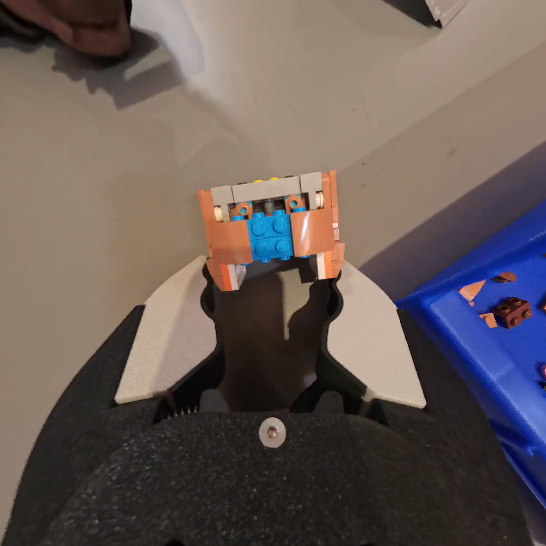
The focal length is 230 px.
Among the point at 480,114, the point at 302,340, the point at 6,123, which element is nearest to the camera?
the point at 302,340

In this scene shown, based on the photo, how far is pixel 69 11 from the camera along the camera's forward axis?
148 millimetres

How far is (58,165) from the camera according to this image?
171 millimetres

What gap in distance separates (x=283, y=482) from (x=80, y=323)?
164mm

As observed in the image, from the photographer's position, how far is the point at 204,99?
17.6 centimetres

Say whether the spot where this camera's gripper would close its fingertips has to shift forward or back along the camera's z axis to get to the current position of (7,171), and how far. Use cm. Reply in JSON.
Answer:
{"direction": "forward", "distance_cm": 2.8}

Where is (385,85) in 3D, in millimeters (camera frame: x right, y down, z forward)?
(84, -139, 170)

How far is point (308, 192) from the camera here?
96mm

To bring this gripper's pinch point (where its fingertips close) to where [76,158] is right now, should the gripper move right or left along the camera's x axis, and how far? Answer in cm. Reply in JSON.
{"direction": "left", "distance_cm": 14.7}

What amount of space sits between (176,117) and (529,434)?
257 mm

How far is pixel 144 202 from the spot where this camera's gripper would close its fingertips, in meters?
0.101

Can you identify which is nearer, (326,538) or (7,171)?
(326,538)

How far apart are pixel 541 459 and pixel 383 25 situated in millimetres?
278

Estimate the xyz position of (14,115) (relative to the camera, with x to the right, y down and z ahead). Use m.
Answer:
(-0.206, -0.125, 0.182)

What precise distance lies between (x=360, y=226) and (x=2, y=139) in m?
0.279

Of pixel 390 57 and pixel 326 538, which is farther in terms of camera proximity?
pixel 390 57

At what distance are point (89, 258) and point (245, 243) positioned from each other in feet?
0.422

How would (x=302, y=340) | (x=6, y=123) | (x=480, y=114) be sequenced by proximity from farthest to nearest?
(x=6, y=123) → (x=480, y=114) → (x=302, y=340)

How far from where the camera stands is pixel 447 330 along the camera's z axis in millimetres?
87

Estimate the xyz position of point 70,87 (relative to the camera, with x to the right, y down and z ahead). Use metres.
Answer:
(-0.164, -0.150, 0.185)

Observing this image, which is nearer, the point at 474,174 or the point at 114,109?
the point at 474,174

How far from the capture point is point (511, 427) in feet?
0.280

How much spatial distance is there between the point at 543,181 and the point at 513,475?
0.175m

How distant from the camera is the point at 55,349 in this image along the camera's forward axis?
0.145 m

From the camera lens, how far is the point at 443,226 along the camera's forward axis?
147 mm

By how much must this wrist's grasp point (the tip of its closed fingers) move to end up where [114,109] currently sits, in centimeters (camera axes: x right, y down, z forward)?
(-12.3, -11.9, 3.4)

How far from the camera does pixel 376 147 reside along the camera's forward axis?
16.1 centimetres
